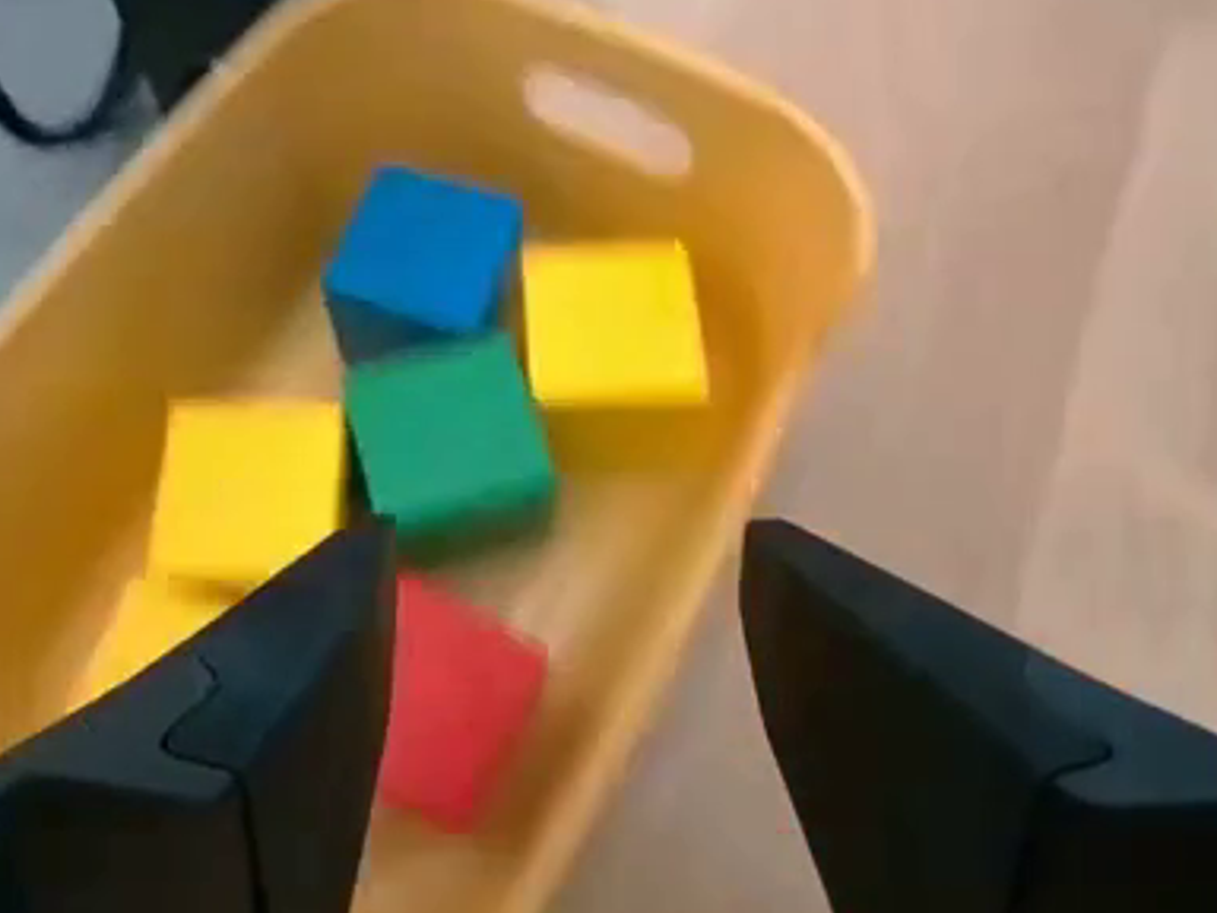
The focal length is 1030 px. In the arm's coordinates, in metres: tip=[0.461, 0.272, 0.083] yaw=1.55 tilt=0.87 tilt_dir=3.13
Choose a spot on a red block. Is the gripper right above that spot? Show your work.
Red block: pixel (457, 708)
Where the gripper would land: (557, 683)
Offset right in the picture ≈ -0.015 m
Offset up in the picture ≈ -0.003 m
Picture right, in the arm's axes = (cos(yaw), sin(yaw)) = (cos(1.55), sin(1.55)) = (0.021, 1.000)
Picture up, in the arm's axes = (-sin(yaw), cos(yaw)) = (-1.000, 0.021)
Move = offset right × picture right + offset up × picture up = -0.015 × (0.021, 1.000) + (-0.003) × (-1.000, 0.021) = (0.003, -0.015) m
Target = tip + move = (0.461, 0.272) + (0.003, -0.015) = (0.464, 0.257) m
Length of the move = √(0.003² + (-0.015)²) = 0.015 m
Lined up (within 0.02 m)? 0.015 < 0.02, so yes
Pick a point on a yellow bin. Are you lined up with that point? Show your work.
Yellow bin: pixel (14, 423)
Where the gripper would land: (557, 683)
Offset right in the picture ≈ -0.078 m
Offset up in the picture ≈ 0.032 m
Picture right, in the arm's axes = (cos(yaw), sin(yaw)) = (cos(1.55), sin(1.55)) = (0.021, 1.000)
Picture up, in the arm's axes = (-sin(yaw), cos(yaw)) = (-1.000, 0.021)
Move = offset right × picture right + offset up × picture up = -0.078 × (0.021, 1.000) + 0.032 × (-1.000, 0.021) = (-0.034, -0.077) m
Target = tip + move = (0.461, 0.272) + (-0.034, -0.077) = (0.427, 0.195) m
Length of the move = √((-0.034)² + (-0.077)²) = 0.084 m
Lined up (within 0.02 m)? 0.084 ≥ 0.02, so no
